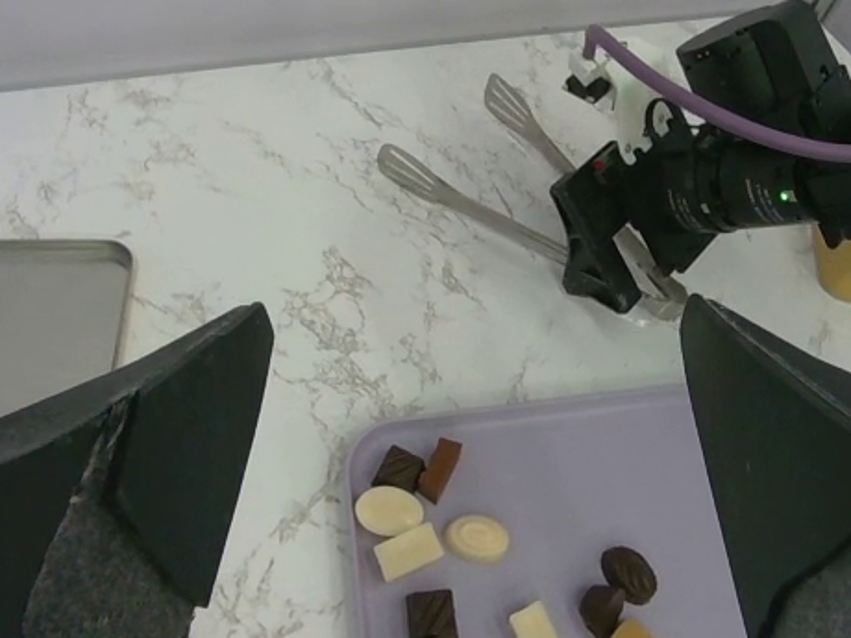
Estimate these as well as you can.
Question: Panning which way, left or right, would be sensible if you want the lilac tray located at 583,476 centred in the shot?
Answer: right

Question: Suppose the picture is shown in a mirror. Does the lilac tray located at 583,476 then appear on the left?
Answer: yes

